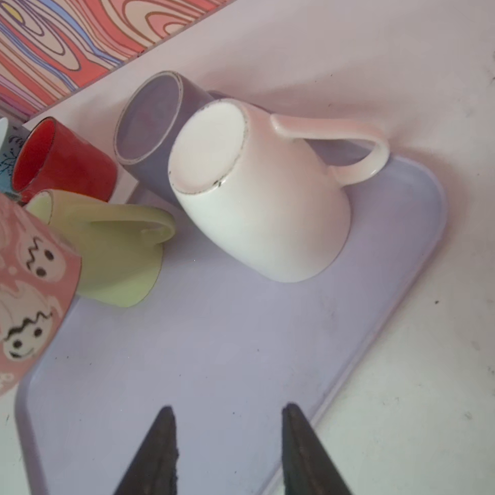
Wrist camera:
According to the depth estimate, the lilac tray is twenty-five centimetres from the camera.
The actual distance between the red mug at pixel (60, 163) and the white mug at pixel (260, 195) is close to twenty-eight centimetres.
